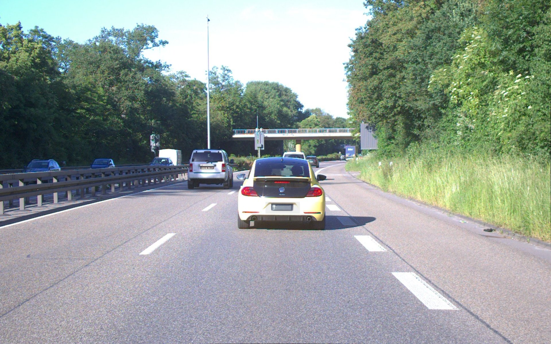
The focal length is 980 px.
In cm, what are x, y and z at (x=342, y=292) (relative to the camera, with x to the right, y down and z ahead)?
(76, 137, 1093)

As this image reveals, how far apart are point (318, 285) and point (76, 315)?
10.7ft

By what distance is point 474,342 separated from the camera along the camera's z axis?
26.6 feet

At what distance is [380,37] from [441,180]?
29.7 meters

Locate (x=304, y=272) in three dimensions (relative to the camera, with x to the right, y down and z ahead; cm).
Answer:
(40, 133, 1265)

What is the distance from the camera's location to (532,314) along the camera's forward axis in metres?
9.58

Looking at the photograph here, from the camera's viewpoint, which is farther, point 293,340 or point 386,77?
point 386,77

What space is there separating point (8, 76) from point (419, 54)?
33.3 metres

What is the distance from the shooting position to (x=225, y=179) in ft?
141

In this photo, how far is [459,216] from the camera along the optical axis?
2501cm

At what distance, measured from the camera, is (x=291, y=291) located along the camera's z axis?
10942 mm

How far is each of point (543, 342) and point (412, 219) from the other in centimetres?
1552

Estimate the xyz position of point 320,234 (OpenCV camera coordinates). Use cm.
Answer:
(90, 125, 1888)

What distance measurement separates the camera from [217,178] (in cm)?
4305

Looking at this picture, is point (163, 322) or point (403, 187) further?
point (403, 187)

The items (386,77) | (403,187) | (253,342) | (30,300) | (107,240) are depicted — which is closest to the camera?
(253,342)

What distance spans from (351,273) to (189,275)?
6.90 feet

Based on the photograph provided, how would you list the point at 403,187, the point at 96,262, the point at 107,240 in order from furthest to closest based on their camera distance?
1. the point at 403,187
2. the point at 107,240
3. the point at 96,262

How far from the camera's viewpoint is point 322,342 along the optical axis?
8.03 metres

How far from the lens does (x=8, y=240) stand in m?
16.9

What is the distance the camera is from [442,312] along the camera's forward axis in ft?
31.4

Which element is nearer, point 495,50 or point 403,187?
point 495,50

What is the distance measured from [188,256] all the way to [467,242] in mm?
5374
